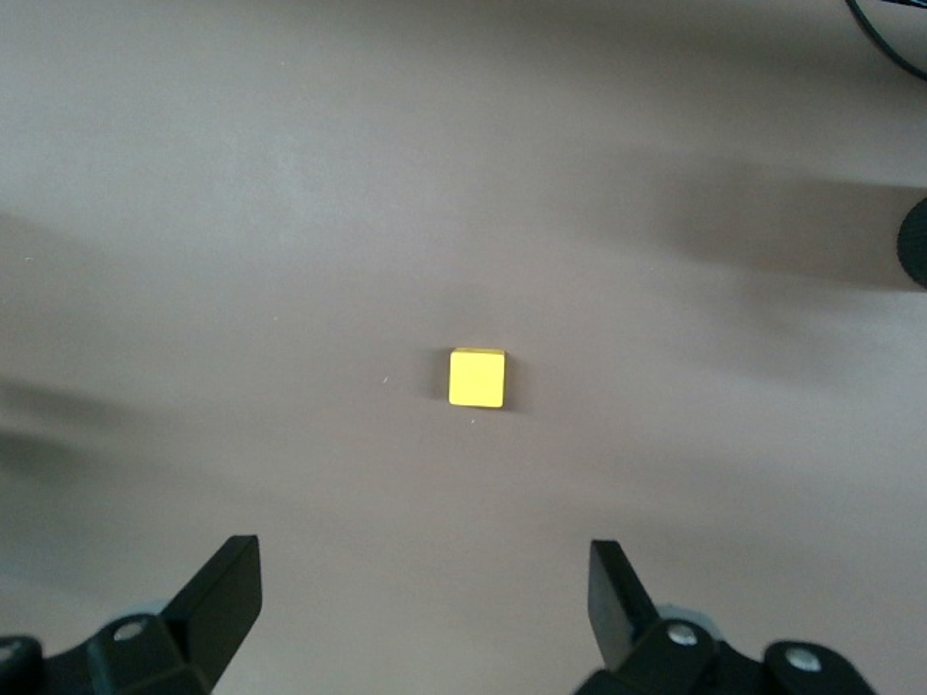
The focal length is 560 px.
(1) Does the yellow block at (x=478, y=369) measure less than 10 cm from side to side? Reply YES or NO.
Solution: YES.
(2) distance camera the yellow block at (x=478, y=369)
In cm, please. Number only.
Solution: 52.2
